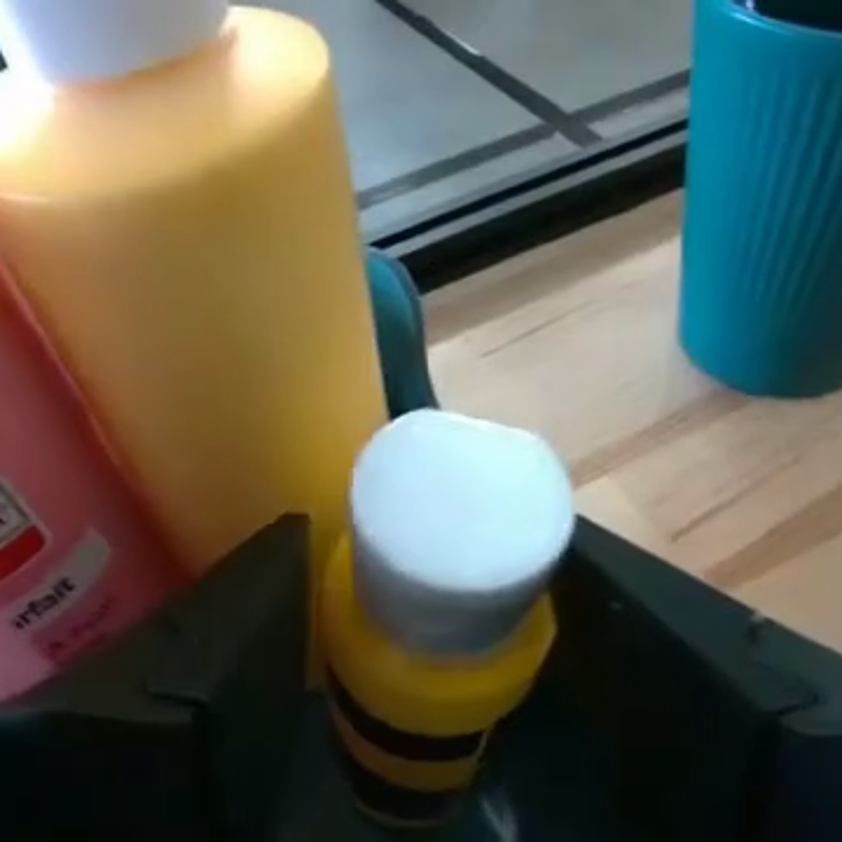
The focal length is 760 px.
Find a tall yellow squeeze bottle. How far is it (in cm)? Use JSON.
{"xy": [199, 279], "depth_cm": 8.7}
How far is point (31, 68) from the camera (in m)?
0.079
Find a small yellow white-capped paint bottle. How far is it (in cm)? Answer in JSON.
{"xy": [440, 613], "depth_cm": 8.1}
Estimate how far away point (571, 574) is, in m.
0.090
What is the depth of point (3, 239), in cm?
8.5
